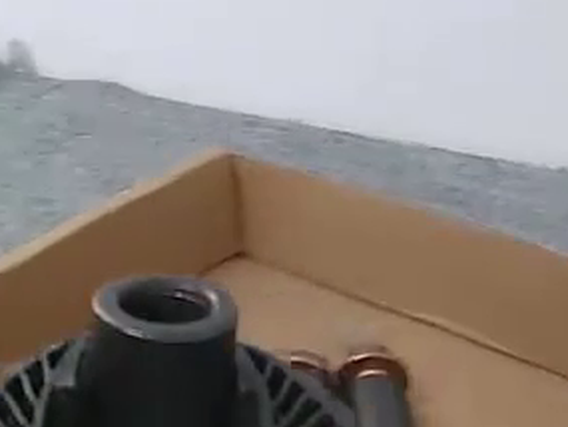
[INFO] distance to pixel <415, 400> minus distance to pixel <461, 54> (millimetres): -138
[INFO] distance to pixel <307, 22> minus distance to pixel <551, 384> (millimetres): 148
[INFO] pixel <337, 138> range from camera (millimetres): 415
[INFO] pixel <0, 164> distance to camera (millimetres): 381
